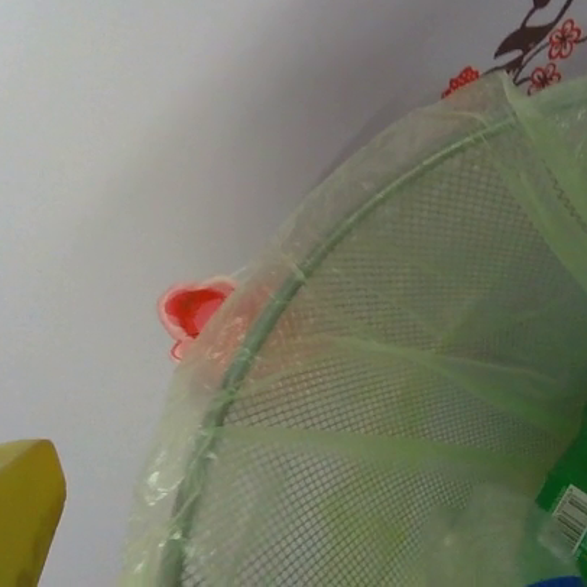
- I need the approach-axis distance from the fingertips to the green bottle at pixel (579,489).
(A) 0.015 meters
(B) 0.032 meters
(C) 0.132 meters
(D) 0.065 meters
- C
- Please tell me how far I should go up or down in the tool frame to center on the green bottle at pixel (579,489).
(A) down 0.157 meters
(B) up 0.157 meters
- A
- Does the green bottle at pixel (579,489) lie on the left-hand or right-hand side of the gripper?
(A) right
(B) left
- A
